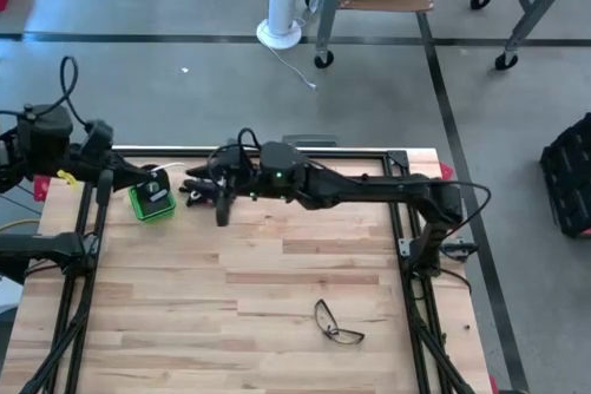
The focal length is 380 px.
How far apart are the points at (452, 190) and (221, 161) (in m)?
0.439
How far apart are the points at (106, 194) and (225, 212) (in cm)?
20.4
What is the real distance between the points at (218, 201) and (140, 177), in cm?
15.5
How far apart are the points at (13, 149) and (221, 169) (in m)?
0.361
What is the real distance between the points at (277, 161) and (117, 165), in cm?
28.3
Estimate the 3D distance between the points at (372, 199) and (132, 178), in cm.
44.6
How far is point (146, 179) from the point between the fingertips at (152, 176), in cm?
1.4
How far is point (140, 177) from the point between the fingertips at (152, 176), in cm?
2.5
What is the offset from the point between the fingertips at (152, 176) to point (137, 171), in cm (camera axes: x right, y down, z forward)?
-2.2, -0.6, -2.6
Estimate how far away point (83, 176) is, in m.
0.653
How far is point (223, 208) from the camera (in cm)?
67.4
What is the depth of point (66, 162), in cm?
63.5
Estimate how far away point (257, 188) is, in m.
0.712
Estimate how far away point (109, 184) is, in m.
0.606
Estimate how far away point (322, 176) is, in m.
0.709
